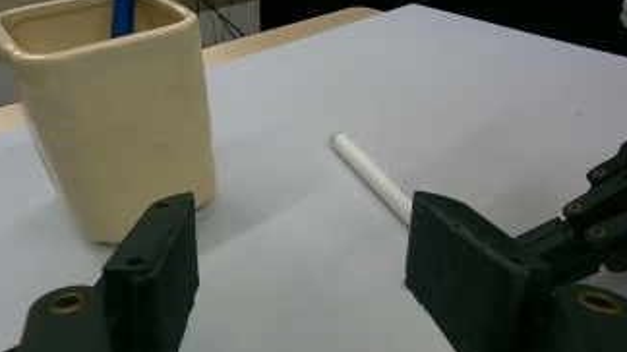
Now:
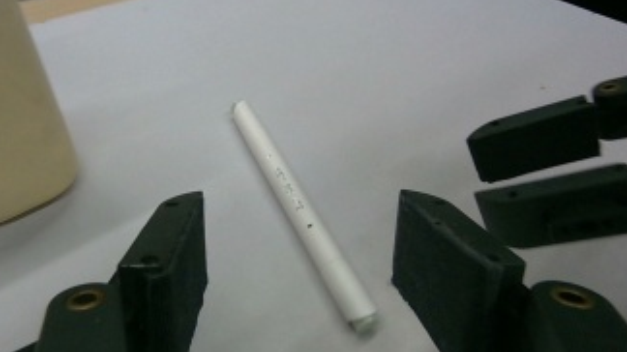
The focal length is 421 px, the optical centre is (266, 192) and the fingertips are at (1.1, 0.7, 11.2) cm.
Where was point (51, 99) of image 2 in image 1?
[209, 128]
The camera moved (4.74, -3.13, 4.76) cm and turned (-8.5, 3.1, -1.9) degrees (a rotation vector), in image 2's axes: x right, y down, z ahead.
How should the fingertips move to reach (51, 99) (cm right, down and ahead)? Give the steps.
In image 1: (209, 128)
Lens distortion: small
With the camera's turn undone = (209, 128) rotated by (8.5, -3.1, 1.9) degrees = (186, 59)
Shift in x = 186 - 51 = 135 px
Pixels from centre = 186 - 266 = -80 px
Depth = (focal length × move right - pixels from centre × move ahead) / shift = (421 × 4.74 - (-80) × 4.76) / 135 = (1995.54 - (-380.8)) / 135 = 2376.34 / 135 = 17.6 cm
Right of the camera = (x - centre x) × depth / focal length = (51 - 266) × 17.6 / 421 = -9.0 cm
Down from the camera = (y - centre y) × depth / focal length = (99 - 192) × 17.6 / 421 = -3.9 cm
From the fingertips = (right, down, depth) - fingertips = (-9.0, -3.9, 17.6) - (1.1, 0.7, 11.2) = (-10.1, -4.6, 6.4) cm
Would the fingertips close on that exact spot? no
